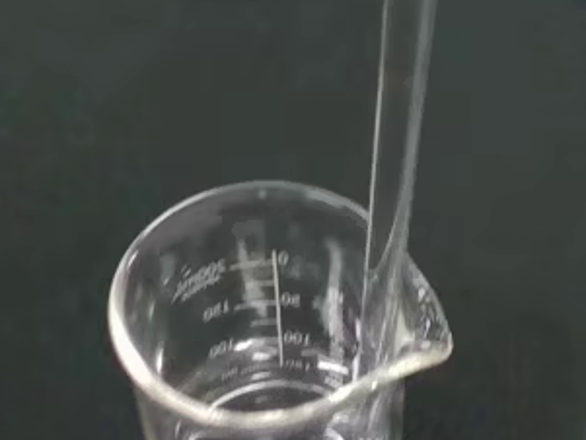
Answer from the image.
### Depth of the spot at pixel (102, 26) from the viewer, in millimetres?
Around 470 millimetres.

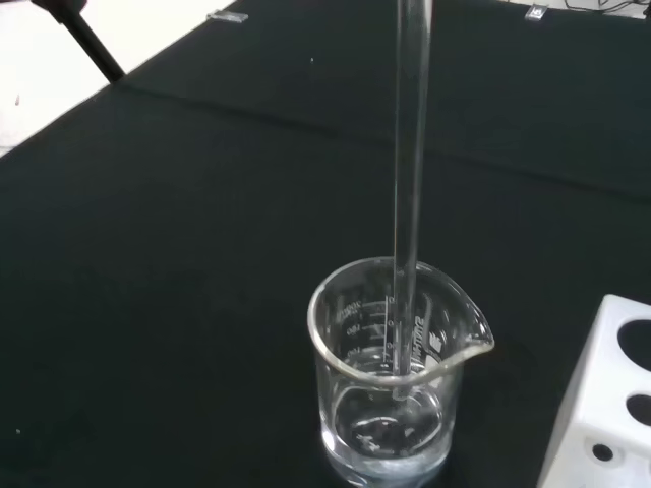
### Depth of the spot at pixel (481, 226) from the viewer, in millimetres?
Around 433 millimetres.

